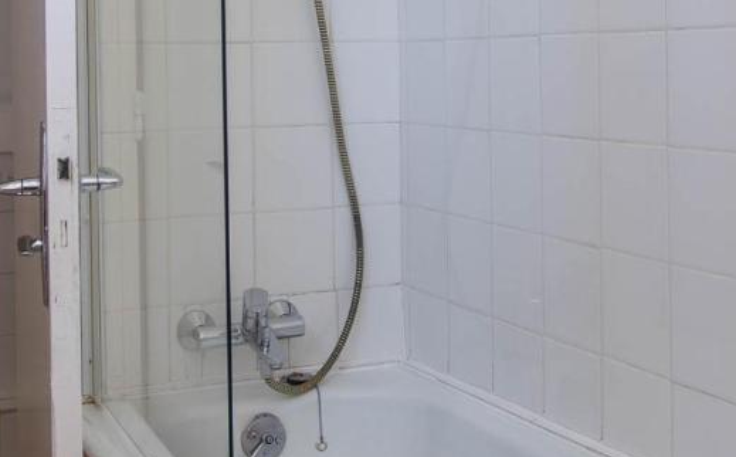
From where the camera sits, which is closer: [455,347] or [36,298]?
[36,298]

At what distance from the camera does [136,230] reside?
5.41 feet

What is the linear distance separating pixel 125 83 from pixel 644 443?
0.88 meters

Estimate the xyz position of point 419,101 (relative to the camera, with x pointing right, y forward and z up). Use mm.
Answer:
(94, 2196, 234)

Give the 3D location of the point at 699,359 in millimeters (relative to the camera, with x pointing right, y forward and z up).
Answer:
(428, 1508, -169)

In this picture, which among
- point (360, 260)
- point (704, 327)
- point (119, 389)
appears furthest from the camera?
point (360, 260)

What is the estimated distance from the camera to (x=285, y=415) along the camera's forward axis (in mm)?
2059

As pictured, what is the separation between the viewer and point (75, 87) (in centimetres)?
145

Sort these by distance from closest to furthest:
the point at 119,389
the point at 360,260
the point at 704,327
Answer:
the point at 704,327 → the point at 119,389 → the point at 360,260

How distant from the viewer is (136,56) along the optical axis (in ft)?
5.30

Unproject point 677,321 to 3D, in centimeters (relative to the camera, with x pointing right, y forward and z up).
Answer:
(41, 155, -12)

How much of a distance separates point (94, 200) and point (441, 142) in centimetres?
67

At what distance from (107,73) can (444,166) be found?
0.65 meters

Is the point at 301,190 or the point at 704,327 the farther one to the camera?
the point at 301,190

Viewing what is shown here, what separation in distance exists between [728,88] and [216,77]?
2.07 feet

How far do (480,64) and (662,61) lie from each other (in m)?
0.48

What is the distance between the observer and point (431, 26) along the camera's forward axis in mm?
2145

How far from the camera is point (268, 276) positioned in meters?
2.20

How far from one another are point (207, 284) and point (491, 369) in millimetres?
765

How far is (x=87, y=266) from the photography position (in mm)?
1813

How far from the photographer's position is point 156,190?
5.08 ft

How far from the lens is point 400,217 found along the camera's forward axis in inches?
89.5

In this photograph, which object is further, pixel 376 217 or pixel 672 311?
pixel 376 217
